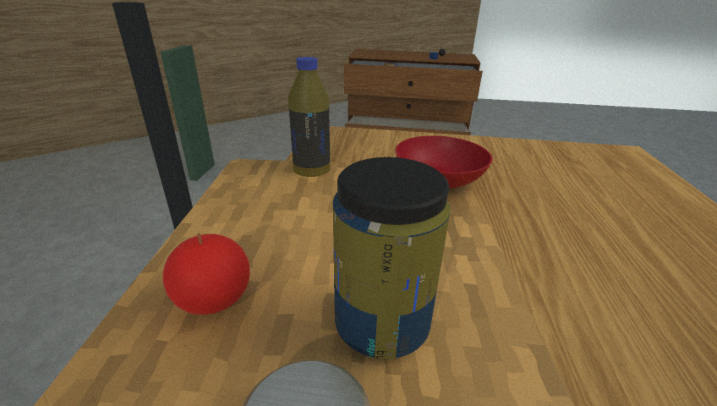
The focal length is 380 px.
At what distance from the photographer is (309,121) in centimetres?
55.3

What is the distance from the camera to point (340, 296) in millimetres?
300

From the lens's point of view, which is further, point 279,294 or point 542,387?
point 279,294

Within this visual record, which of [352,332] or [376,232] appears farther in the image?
[352,332]

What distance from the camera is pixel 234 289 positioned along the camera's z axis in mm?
330

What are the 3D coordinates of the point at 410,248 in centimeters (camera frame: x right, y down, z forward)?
(3.5, 3.0, 25.0)

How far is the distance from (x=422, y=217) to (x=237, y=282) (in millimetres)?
182

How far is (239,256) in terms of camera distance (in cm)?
34.0

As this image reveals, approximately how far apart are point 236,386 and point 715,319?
443mm

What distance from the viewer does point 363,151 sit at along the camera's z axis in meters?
0.695

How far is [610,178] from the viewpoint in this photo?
621 mm

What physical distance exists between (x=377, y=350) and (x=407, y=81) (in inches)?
73.02

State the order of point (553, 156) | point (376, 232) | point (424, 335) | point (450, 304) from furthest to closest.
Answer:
point (553, 156) → point (450, 304) → point (424, 335) → point (376, 232)

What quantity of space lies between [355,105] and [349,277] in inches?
81.74

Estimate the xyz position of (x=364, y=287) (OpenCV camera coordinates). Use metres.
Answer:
(0.005, 0.061, 0.272)

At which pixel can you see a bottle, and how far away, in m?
(309, 121), 0.554 m

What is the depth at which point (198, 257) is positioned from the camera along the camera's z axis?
31.8 centimetres

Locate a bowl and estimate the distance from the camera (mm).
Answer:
(448, 157), 639 mm

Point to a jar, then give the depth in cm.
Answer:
[388, 253], 25.1 cm

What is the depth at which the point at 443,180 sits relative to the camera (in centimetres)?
27.0
